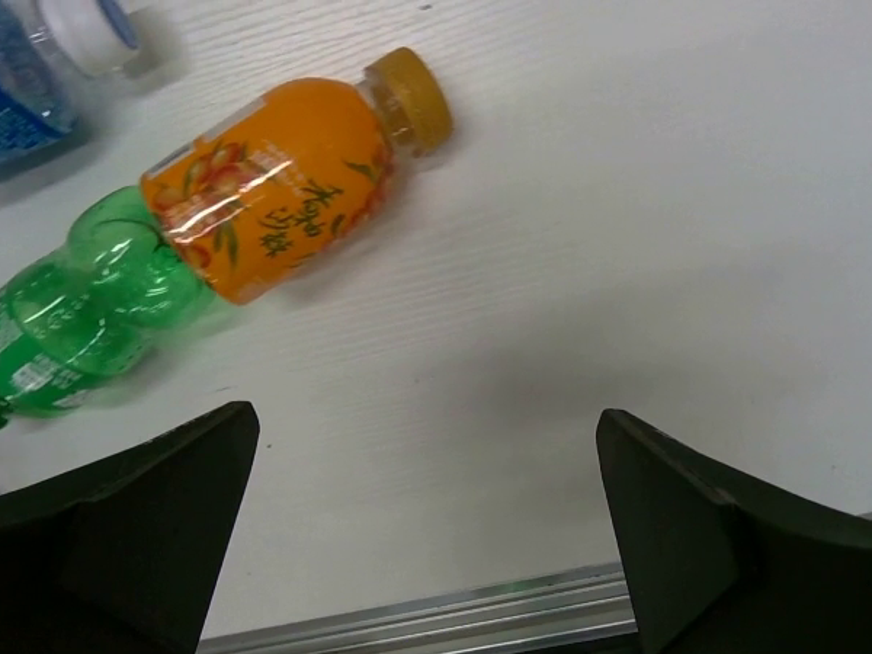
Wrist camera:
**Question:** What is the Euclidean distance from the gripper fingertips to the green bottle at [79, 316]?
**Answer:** Approximately 17.5 centimetres

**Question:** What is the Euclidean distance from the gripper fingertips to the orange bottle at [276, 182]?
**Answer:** Approximately 11.2 centimetres

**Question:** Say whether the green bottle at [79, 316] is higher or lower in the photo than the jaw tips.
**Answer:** Higher

